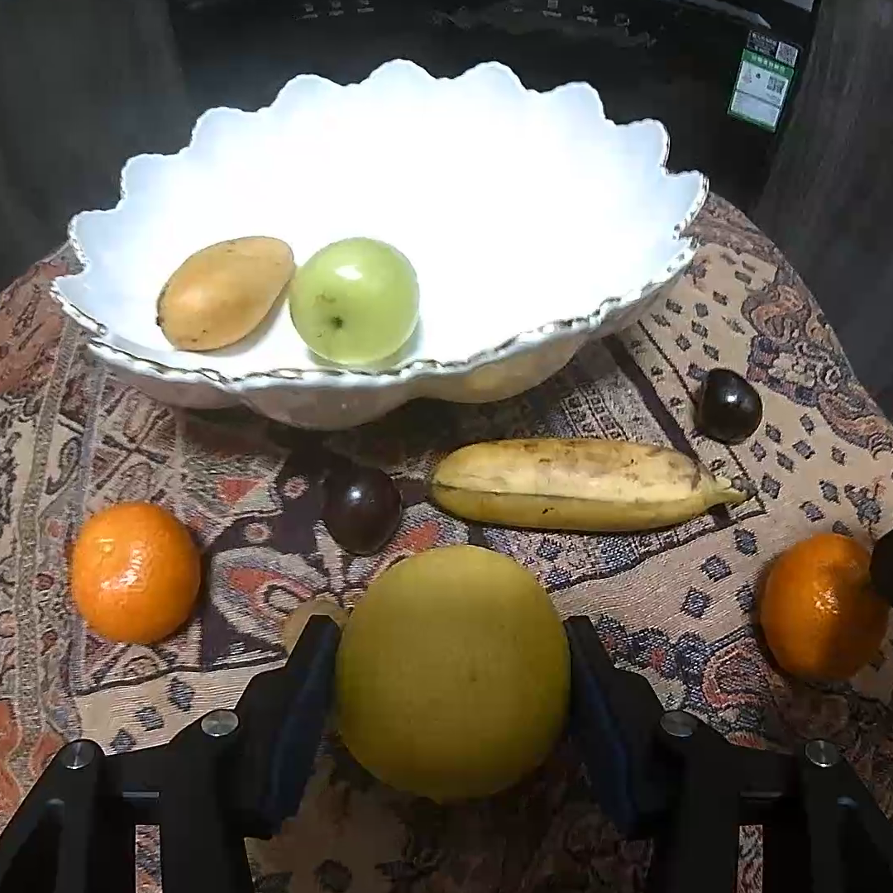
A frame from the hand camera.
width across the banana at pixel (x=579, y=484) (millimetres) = 29
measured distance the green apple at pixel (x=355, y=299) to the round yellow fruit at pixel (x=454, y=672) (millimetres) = 127
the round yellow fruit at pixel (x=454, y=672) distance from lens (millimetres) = 90
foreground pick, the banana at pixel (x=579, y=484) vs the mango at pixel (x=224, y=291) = banana
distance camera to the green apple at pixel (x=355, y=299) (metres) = 0.162
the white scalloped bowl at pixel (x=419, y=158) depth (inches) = 10.0
